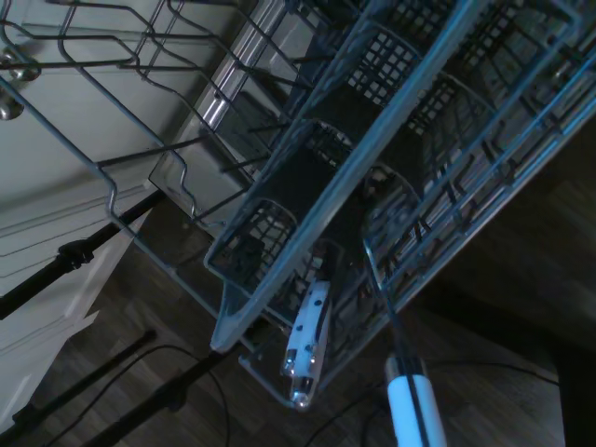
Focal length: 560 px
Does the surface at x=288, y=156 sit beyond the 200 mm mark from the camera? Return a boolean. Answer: True
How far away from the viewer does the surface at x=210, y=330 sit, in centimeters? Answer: Depth: 136.2 cm.
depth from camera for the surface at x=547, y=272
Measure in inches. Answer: 39.9 in from the camera.
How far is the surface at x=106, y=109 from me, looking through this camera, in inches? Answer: About 32.2 in from the camera.
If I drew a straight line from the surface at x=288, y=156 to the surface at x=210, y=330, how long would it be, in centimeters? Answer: About 102.9 cm, straight-line.
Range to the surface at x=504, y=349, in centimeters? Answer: Around 109.5 cm.
